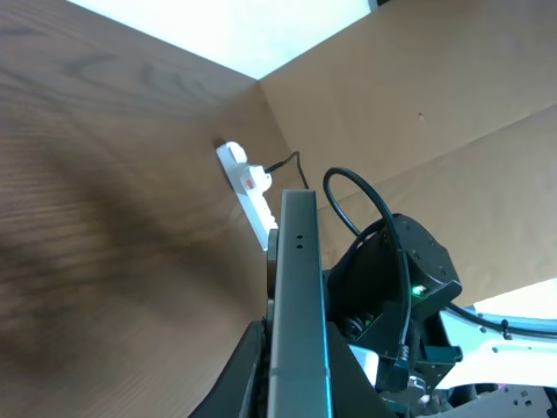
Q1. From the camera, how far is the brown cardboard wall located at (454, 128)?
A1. ~91.6 centimeters

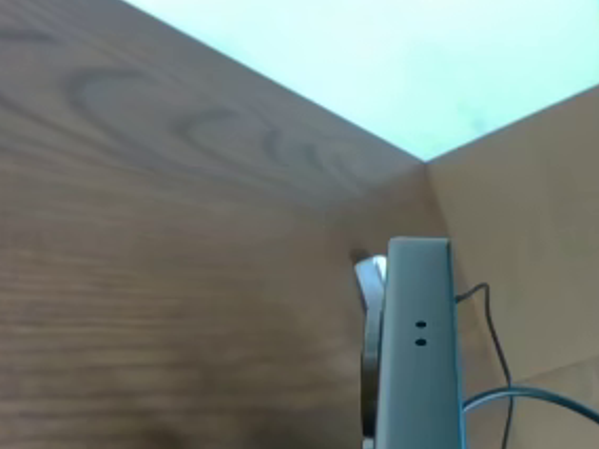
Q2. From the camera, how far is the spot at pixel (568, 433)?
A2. ~100.4 centimeters

